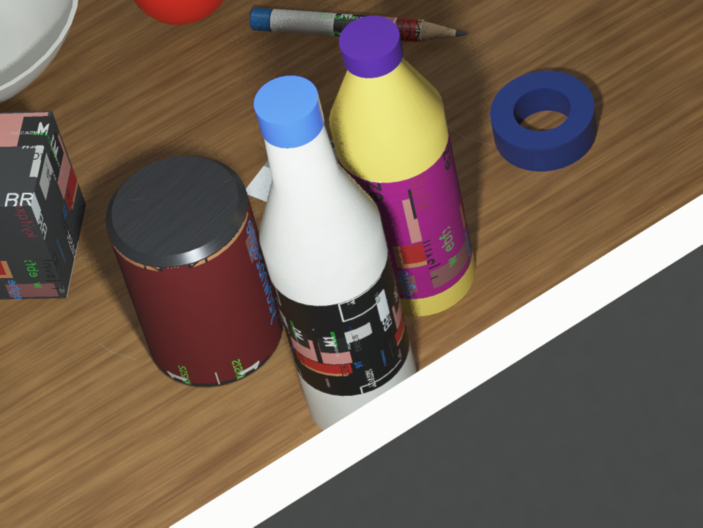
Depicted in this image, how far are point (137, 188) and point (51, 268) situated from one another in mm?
109

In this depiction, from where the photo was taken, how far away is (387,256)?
134.5cm

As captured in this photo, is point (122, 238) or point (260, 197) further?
point (260, 197)

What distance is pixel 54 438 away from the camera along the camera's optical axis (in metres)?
1.45

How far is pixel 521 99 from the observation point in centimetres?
152.7

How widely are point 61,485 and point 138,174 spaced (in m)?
0.17

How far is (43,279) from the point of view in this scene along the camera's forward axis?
1498mm

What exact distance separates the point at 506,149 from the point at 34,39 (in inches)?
12.16

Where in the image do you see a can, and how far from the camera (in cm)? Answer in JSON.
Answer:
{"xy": [195, 269], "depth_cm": 137.7}

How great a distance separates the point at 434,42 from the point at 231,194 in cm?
24.4

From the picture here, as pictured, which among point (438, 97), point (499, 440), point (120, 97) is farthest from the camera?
point (120, 97)

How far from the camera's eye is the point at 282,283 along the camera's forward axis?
133.0 cm

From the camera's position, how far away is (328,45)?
5.251 ft

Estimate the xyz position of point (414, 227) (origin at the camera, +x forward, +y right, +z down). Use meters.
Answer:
(1.407, 0.033, -0.019)

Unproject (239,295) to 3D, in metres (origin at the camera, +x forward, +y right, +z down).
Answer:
(1.408, -0.058, 0.016)

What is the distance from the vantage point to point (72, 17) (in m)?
1.59

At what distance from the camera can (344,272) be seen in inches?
51.75

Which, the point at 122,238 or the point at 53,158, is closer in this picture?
the point at 122,238
